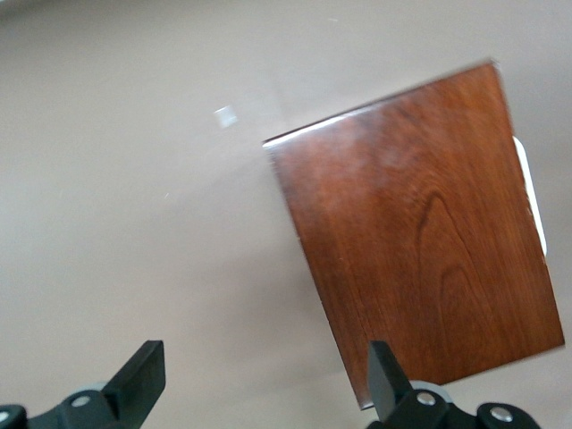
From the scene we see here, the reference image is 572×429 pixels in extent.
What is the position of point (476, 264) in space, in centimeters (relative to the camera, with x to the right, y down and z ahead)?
(21.3, 5.3, 39.0)

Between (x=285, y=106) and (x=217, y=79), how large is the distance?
0.12 m

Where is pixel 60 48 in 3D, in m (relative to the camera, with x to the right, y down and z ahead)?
(-0.369, -0.274, 0.555)

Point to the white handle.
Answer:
(529, 183)

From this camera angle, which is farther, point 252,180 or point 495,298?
point 252,180

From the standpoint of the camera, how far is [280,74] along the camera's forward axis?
55.9 centimetres

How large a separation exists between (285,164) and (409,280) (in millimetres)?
192

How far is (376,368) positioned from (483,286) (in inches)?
12.73

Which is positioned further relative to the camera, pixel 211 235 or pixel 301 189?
pixel 211 235

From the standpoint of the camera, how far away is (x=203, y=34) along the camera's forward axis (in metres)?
0.55

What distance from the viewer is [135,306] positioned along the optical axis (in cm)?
62.1

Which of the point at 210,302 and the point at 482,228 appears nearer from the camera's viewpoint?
the point at 482,228

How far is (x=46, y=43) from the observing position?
21.80 inches

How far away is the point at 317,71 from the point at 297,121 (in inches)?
3.31

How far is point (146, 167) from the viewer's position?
0.58 metres

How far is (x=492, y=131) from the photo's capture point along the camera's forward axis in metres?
0.37

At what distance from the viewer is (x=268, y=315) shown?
622mm

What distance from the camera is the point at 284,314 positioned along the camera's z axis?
0.62 metres
